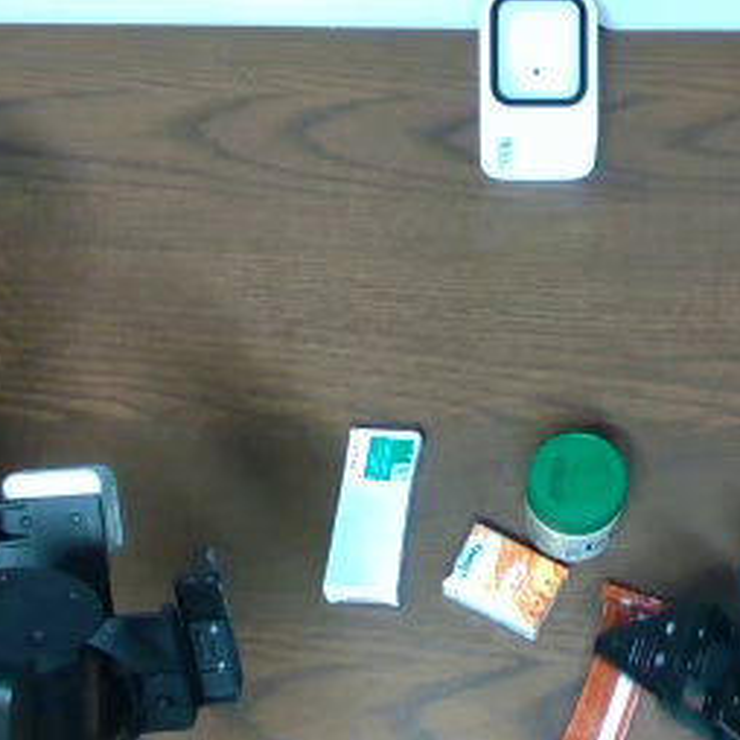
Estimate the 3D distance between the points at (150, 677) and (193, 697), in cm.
2.3
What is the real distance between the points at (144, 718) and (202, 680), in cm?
3.2
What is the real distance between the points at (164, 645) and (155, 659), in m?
0.010
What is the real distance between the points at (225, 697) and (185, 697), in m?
0.030
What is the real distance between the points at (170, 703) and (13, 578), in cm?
13.4
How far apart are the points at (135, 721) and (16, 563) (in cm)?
13.7
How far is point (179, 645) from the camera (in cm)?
59.2
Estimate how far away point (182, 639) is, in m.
0.590
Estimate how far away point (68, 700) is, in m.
0.481
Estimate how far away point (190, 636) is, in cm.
61.4
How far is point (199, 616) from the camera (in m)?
0.616
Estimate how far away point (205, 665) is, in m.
0.623
